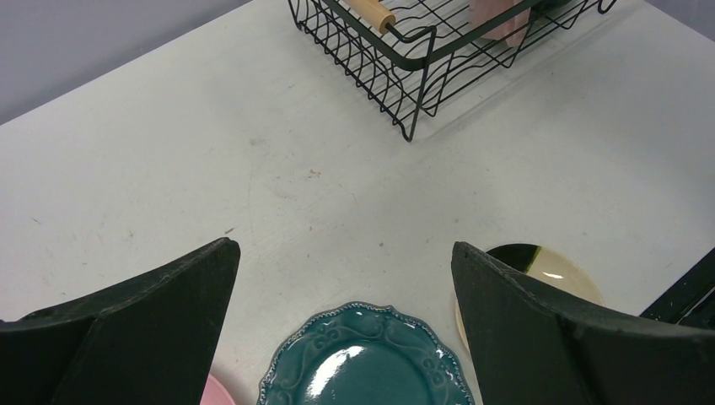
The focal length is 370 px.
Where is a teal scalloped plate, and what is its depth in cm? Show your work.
Position in the image: (366, 356)
Edge pixels: (276, 353), (452, 353)
Size in pixels = 452 - 276 = 176 px
True size: about 17.4 cm
Distance = focal length * true size / size in pixels = 370 * 17.4 / 176 = 36.6 cm
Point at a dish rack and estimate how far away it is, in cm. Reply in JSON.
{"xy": [405, 65], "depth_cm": 34.8}
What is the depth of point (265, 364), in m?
0.380
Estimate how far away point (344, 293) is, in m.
0.406
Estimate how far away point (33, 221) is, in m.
0.465
